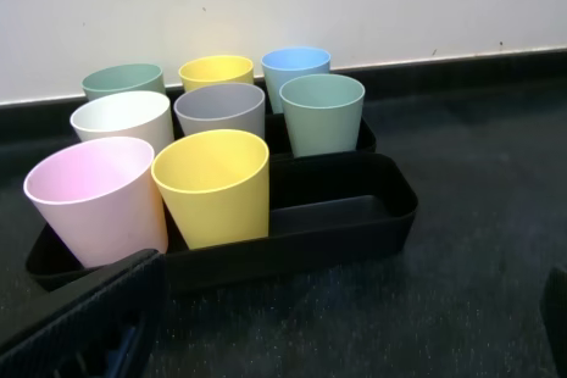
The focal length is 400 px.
To place the pink cup at (x=96, y=217) at the horizontal centre of the image, should we move it left or right? Answer: right
In the wrist camera image, does the black tray at (x=344, y=203) need to be moved right or left to be at the yellow cup at (x=211, y=168)? Answer: left
Is the yellow cup at (x=211, y=168) too wide for the robot's fingers, which open to 0.14 m? Answer: no
To get the black tray at (x=344, y=203) over to the pink cup at (x=96, y=217), would it have to move closer to the camera or farther from the camera? Answer: closer
